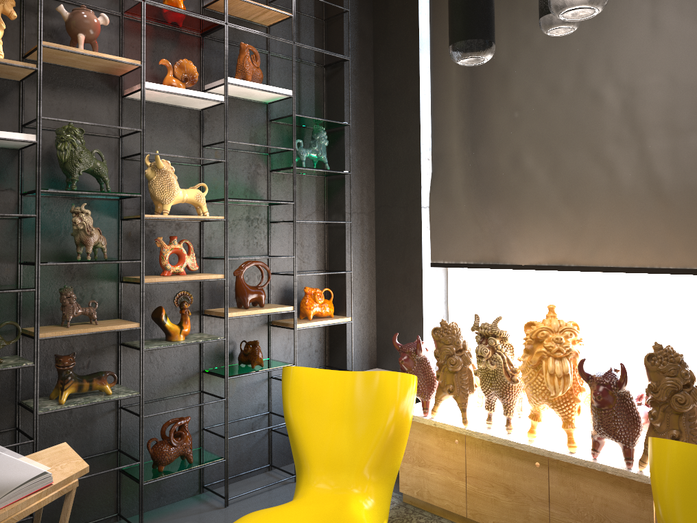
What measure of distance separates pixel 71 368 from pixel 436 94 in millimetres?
2714

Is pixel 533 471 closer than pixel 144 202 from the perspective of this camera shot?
Yes

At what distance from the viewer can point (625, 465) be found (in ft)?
8.55

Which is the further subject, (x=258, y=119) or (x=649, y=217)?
(x=258, y=119)

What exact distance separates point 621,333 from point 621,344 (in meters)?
0.06

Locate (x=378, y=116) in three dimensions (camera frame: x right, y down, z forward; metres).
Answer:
(0.22, -1.06, 4.36)

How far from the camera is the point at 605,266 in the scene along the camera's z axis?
3.22 metres

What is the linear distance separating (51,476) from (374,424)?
51.1 inches

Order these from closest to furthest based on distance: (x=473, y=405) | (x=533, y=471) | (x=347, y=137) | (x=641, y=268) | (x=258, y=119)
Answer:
(x=533, y=471)
(x=641, y=268)
(x=473, y=405)
(x=258, y=119)
(x=347, y=137)

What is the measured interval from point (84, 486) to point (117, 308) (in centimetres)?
91

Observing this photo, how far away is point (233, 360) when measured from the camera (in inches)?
150

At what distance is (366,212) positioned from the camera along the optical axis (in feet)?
14.3

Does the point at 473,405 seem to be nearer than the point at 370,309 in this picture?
Yes

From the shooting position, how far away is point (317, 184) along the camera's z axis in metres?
4.26

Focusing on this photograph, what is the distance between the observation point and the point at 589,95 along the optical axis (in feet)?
10.6

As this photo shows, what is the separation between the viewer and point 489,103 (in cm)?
366

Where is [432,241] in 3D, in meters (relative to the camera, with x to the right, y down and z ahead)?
(0.56, -0.14, 4.05)

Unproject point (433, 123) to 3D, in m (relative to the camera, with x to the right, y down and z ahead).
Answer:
(0.57, -0.93, 4.02)

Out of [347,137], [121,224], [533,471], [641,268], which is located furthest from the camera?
[347,137]

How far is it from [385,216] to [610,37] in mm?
1852

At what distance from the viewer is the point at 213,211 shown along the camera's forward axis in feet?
12.1

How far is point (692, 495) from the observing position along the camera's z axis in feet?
5.73

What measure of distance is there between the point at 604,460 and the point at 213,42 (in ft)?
10.1
